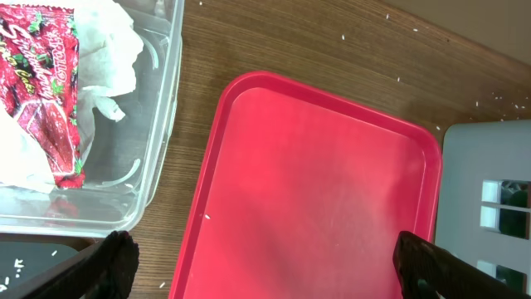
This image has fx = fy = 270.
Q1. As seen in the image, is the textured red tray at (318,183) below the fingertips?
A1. no

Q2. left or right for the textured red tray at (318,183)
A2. right

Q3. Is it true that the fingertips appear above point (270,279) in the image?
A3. yes

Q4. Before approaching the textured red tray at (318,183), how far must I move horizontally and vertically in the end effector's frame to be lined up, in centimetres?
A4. right: 6.1; down: 9.9

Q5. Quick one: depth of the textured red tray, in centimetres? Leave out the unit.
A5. 31.2

